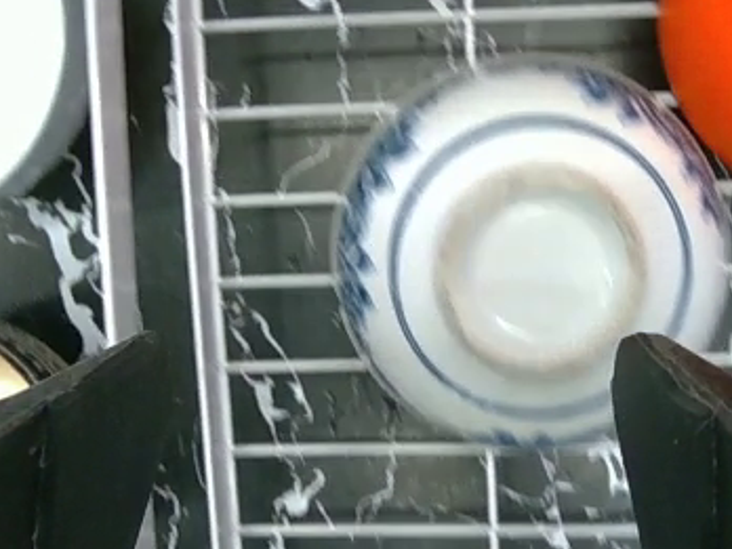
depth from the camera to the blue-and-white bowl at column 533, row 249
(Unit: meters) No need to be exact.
About 0.20 meters from the camera.

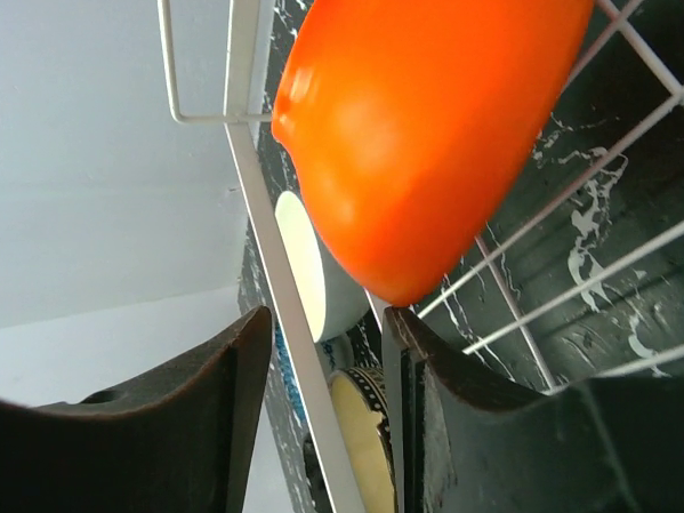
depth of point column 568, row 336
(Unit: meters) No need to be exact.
About 0.20 meters from the camera.

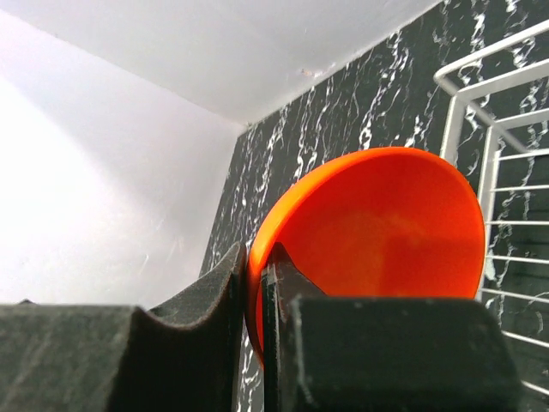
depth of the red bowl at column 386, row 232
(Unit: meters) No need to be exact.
About 0.18 meters from the camera.

